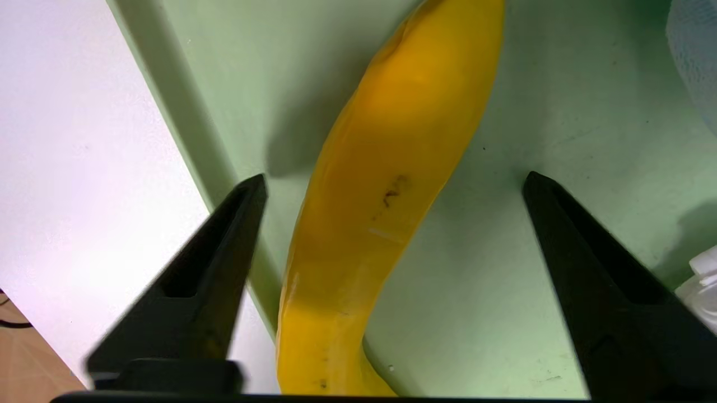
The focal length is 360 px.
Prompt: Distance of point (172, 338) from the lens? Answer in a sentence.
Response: The picture puts point (172, 338) at a depth of 2.6 in.

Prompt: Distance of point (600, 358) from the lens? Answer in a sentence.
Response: The picture puts point (600, 358) at a depth of 3.1 in.

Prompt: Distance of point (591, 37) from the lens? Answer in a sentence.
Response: The picture puts point (591, 37) at a depth of 3.8 in.

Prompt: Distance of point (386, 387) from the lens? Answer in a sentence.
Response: The picture puts point (386, 387) at a depth of 6.3 in.

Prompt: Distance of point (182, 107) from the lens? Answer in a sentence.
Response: The picture puts point (182, 107) at a depth of 4.5 in.

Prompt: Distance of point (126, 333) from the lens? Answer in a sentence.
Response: The picture puts point (126, 333) at a depth of 2.6 in.

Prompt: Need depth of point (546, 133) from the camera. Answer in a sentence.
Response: From the look of it, point (546, 133) is 4.3 in from the camera.

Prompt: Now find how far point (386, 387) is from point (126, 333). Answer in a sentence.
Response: A string stretched from point (126, 333) to point (386, 387) would measure 4.8 in.

